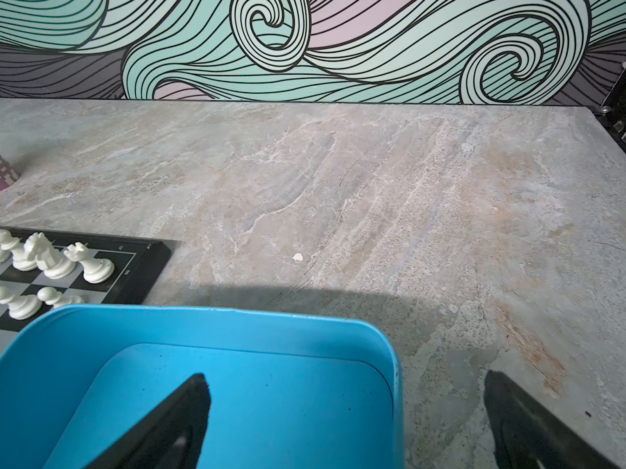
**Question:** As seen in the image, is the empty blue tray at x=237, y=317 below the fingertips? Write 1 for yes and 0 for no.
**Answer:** 0.

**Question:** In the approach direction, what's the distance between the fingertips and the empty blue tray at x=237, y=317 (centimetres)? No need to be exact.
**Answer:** Looks like 4 centimetres.

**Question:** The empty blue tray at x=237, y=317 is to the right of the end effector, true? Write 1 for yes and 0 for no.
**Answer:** 0

